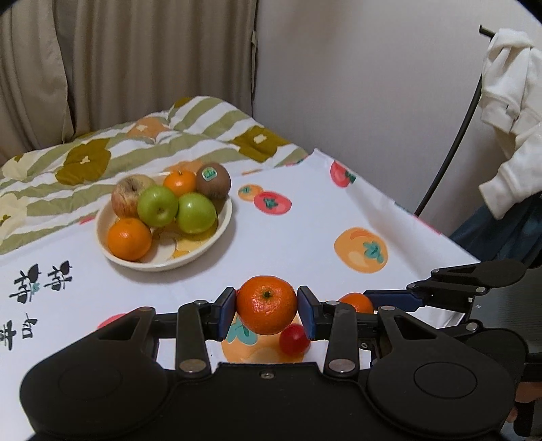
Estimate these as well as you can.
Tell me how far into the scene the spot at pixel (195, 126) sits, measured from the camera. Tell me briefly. 1.015 m, roughly.
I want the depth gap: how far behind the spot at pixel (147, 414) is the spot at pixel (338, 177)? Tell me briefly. Just about 0.421 m.
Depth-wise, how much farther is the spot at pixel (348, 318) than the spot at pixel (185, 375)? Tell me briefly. Close to 0.033 m.
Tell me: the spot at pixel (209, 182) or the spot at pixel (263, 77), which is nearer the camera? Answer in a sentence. It looks like the spot at pixel (209, 182) is nearer.
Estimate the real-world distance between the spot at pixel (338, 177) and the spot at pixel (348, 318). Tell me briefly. ~0.411 m
